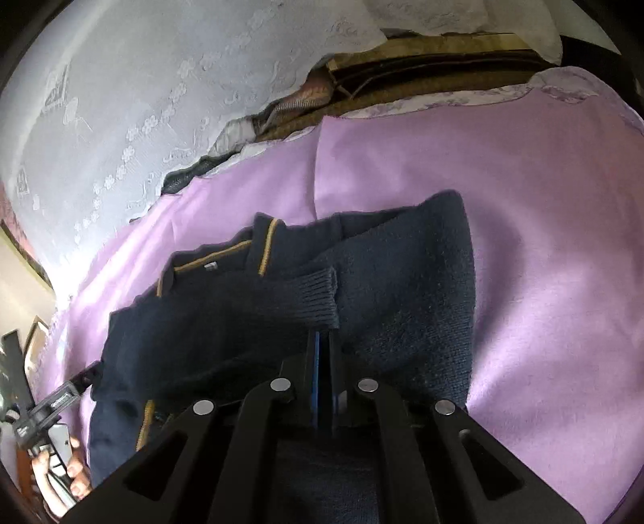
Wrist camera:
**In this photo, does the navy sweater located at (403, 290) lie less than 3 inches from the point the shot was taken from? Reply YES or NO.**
NO

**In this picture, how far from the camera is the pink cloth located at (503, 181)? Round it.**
~13 centimeters

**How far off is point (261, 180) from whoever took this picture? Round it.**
~25 centimeters

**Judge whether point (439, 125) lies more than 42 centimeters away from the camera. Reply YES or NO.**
NO

